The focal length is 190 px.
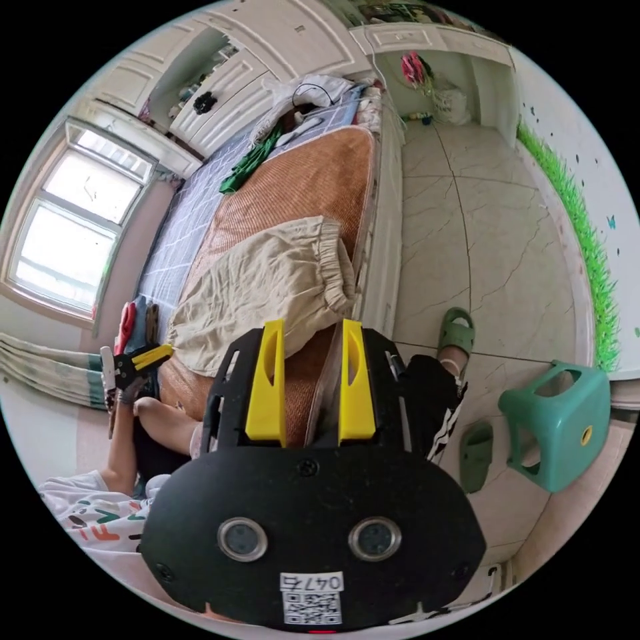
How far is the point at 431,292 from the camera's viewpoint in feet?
2.100

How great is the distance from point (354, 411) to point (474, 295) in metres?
0.764

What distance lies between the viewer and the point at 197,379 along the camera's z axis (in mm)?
410

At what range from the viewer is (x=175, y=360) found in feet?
1.643

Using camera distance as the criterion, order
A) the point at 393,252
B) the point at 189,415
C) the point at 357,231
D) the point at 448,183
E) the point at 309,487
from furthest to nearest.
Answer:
the point at 448,183, the point at 393,252, the point at 189,415, the point at 357,231, the point at 309,487

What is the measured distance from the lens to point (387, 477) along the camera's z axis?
4.2cm

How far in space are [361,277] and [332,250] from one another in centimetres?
6.3

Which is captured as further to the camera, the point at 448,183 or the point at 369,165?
the point at 448,183

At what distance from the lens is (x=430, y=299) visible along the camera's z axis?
25.14 inches

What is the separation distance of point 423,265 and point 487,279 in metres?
0.272

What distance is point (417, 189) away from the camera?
726mm

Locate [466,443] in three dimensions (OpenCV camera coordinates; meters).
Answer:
(0.508, 0.411, 0.469)

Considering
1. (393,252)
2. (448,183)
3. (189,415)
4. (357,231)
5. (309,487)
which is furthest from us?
(448,183)

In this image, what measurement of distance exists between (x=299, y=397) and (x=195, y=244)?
0.801m

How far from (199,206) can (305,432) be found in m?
1.221

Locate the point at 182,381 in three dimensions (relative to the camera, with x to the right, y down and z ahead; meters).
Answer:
(-0.415, 0.161, 0.451)

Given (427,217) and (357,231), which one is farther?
(427,217)

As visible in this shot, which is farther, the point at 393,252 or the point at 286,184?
the point at 393,252

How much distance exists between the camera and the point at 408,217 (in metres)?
0.726

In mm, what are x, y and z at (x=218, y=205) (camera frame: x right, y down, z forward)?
(-446, -518, 633)

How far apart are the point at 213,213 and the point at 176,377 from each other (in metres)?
0.662

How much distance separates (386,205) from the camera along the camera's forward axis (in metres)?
0.382

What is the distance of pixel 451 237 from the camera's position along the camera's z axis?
2.077 ft
